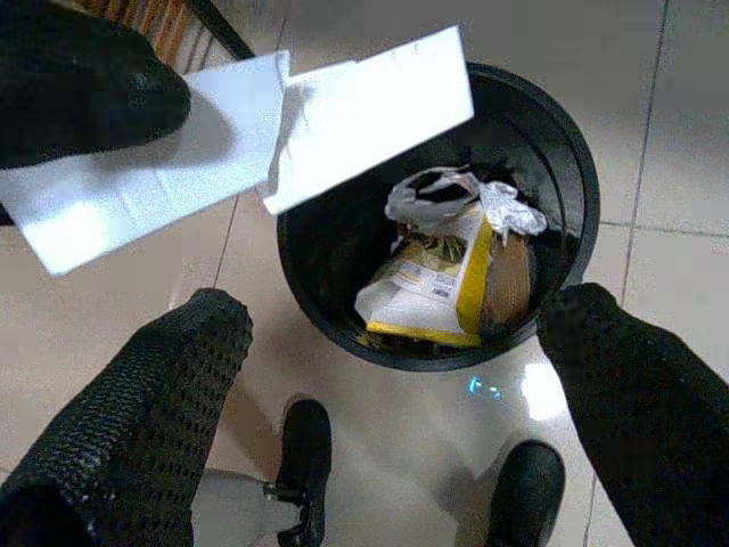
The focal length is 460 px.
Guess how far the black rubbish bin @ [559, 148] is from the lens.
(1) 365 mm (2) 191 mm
1

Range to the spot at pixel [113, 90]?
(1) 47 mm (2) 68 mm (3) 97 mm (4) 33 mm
3

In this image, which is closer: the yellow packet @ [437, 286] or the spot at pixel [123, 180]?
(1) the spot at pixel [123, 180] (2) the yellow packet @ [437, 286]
1

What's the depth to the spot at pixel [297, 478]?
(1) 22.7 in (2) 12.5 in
1

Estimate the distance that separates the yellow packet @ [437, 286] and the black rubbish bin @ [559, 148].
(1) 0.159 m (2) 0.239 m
1

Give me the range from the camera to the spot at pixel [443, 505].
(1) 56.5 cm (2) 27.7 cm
1

